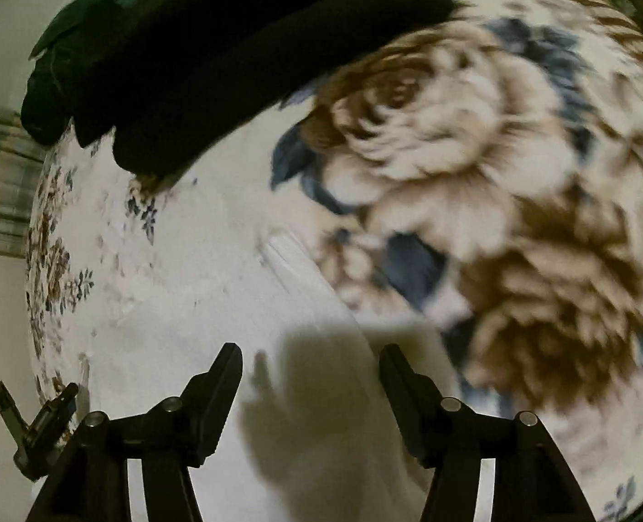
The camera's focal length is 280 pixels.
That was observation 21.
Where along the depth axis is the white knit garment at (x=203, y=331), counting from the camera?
246 millimeters
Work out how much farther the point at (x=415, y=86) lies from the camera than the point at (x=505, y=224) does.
29 millimeters
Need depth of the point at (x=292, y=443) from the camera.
197 millimeters
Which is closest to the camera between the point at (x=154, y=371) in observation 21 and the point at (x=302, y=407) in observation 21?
the point at (x=302, y=407) in observation 21
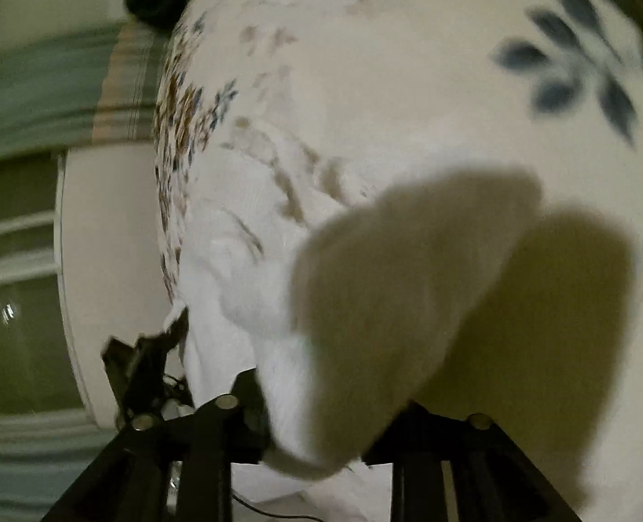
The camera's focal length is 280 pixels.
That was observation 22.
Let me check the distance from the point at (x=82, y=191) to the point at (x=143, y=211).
341 millimeters
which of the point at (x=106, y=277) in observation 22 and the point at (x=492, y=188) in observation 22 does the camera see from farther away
the point at (x=106, y=277) in observation 22
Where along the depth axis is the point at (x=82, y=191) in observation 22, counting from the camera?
895 millimeters
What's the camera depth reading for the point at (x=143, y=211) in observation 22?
1043 millimeters
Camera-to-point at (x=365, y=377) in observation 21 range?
186 millimeters
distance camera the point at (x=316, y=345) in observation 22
77 millimeters
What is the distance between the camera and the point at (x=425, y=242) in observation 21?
183 millimeters
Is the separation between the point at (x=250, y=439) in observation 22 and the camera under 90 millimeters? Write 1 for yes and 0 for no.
1
